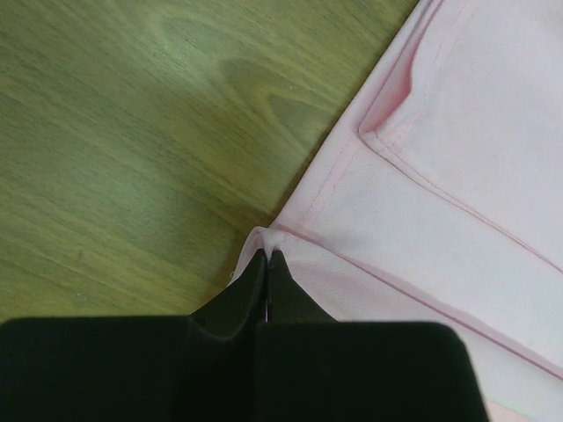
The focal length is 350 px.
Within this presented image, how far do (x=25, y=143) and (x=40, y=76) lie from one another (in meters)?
0.028

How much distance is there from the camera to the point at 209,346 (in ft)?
0.141

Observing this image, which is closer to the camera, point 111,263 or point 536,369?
point 111,263

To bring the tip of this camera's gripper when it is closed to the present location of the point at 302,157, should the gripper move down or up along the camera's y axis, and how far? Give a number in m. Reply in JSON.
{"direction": "up", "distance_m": 0.045}

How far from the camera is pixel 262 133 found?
153 millimetres

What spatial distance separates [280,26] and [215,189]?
74mm

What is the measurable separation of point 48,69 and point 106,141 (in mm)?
33

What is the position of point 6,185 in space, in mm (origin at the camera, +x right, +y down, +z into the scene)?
(-116, -13, 142)

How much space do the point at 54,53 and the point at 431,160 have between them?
168 millimetres

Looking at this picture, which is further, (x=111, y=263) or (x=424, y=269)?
(x=424, y=269)

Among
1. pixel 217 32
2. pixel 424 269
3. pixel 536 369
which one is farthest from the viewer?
pixel 536 369

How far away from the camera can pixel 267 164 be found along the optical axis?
0.158m

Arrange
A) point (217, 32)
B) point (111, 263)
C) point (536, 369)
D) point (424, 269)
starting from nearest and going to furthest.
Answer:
point (217, 32), point (111, 263), point (424, 269), point (536, 369)

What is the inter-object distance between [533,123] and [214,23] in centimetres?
16.2

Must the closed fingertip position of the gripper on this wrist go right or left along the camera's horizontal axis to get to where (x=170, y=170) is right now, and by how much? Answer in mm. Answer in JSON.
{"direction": "left", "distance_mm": 44}

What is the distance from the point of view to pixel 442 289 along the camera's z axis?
0.194m

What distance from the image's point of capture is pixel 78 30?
0.130m

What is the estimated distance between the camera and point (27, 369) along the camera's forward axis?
3.1 cm

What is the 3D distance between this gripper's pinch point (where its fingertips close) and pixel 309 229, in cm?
2.9

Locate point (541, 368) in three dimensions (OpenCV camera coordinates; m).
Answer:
(0.175, 0.104, 0.232)

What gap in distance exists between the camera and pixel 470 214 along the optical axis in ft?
0.596

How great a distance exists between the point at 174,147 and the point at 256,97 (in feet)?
0.136

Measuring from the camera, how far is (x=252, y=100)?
148mm

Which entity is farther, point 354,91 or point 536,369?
point 536,369

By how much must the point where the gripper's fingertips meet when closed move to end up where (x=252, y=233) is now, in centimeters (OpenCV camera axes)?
(-0.8, -1.0, 1.6)

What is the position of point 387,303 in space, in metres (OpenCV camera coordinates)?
(0.057, 0.049, 0.190)

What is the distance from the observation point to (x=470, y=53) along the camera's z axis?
15.6 cm
